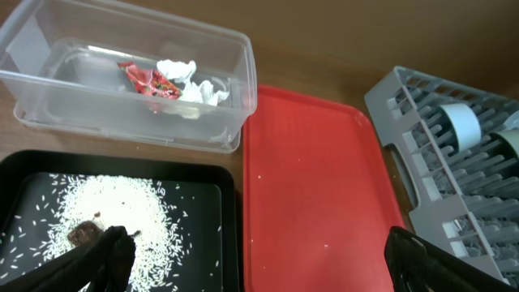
Q: For the next grasp on the red serving tray seen at column 321, row 212, shift left or shift right?
a. left
b. right
A: b.
Q: Where is the black tray seen at column 27, row 166 left-right relative to the gripper fingers, and how far?
a. 27.9 cm right
b. 27.9 cm left
A: b.
Q: Looking down the gripper's axis, how far ahead of the tips is the black tray seen at column 27, row 166?
a. 58.2 cm
b. 19.9 cm
c. 11.7 cm
d. 34.0 cm
A: b.
Q: Distance the end effector must still advance to come level with the red serving tray seen at column 321, row 212?
a. 19.0 cm
b. 27.4 cm
A: b.
